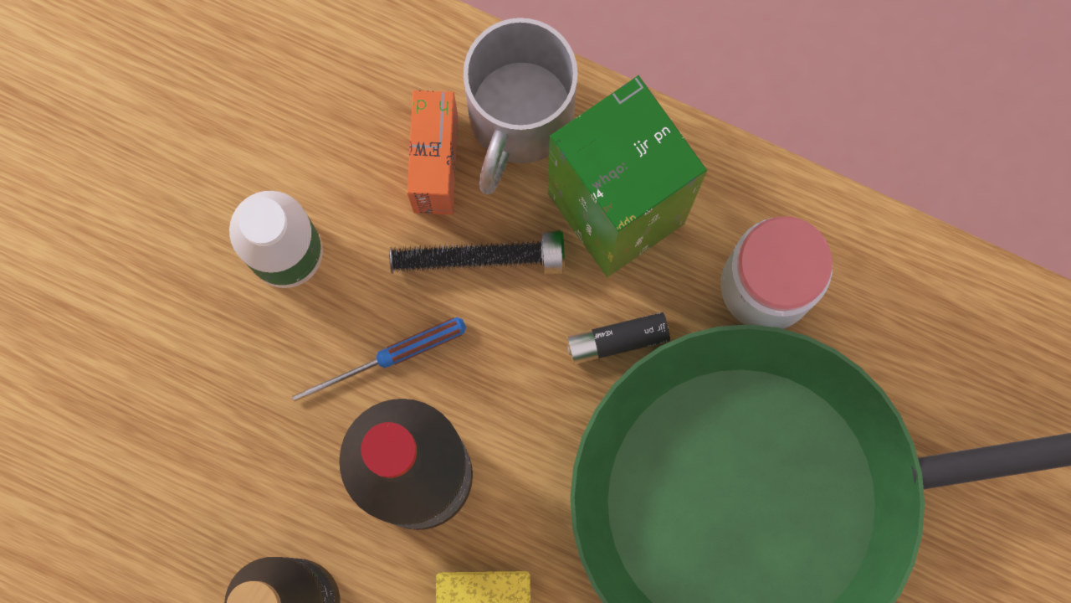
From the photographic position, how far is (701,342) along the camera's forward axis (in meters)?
1.42

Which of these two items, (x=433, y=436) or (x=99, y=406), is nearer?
(x=433, y=436)

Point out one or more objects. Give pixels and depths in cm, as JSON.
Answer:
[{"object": "bottle", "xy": [276, 239], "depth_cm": 134.0}, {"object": "bolt", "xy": [484, 255], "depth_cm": 144.0}]

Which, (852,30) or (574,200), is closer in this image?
(574,200)

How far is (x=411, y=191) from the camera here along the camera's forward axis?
4.563 ft

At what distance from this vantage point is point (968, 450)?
1.40 metres

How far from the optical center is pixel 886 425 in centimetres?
141.4

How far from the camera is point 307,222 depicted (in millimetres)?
1375

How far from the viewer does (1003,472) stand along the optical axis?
1.39 m

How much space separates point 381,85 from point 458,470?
13.74 inches

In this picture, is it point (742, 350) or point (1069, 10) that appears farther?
point (1069, 10)

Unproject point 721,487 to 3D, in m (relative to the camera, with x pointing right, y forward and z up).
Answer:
(0.130, 1.438, -0.129)

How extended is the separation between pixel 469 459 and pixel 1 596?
34.0cm

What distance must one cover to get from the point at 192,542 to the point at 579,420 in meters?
0.28

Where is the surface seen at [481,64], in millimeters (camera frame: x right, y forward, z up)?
(-37, 1429, 164)

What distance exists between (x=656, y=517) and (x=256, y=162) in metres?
0.38

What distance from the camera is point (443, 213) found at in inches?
57.66

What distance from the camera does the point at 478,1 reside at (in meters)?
2.24
